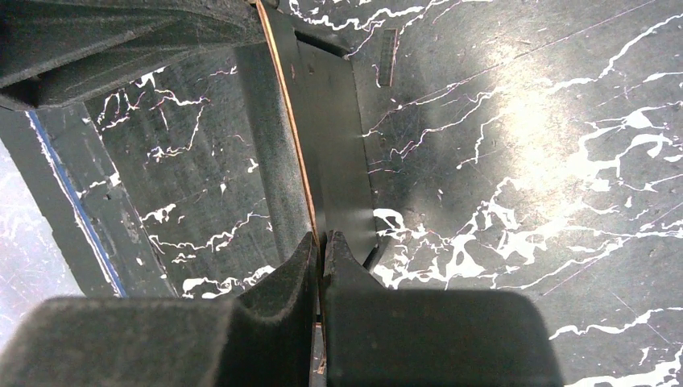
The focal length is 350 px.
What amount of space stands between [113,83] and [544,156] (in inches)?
7.66

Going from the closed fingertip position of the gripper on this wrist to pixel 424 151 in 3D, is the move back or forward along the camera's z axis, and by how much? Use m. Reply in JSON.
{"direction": "forward", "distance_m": 0.053}

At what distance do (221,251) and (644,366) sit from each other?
28.1 cm

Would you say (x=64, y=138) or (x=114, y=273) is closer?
(x=64, y=138)

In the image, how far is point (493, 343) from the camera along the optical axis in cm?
3.1

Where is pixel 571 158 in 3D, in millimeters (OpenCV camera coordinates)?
(118, -20, 178)

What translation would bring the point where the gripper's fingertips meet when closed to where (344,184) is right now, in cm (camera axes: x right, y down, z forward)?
(0.9, -2.4, 2.9)

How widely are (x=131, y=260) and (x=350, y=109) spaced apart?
255 mm

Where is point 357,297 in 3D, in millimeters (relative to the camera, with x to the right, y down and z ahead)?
(1, 10, 34)

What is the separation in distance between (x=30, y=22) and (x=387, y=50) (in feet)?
0.503

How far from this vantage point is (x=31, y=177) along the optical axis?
33.2 cm

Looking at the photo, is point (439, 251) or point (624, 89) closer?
point (624, 89)

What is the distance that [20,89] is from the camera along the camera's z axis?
97 millimetres

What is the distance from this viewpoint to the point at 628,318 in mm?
189

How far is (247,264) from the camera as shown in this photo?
269 mm

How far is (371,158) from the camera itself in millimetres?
214

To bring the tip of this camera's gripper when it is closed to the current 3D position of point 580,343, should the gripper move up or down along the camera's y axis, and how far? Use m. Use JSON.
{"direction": "down", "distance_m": 0.067}

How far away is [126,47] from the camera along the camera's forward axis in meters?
0.108

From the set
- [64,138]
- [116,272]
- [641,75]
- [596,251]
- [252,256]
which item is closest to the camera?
[641,75]

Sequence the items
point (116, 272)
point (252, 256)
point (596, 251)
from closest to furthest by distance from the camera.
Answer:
point (596, 251) < point (252, 256) < point (116, 272)

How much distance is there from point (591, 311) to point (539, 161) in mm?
91

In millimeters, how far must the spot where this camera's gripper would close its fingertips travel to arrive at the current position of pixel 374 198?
78

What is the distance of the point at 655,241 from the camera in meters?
0.175

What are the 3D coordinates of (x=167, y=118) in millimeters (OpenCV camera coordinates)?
(-130, -59, 258)

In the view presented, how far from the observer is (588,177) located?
0.178 meters

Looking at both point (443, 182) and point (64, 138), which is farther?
point (64, 138)

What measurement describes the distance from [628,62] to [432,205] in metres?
0.115
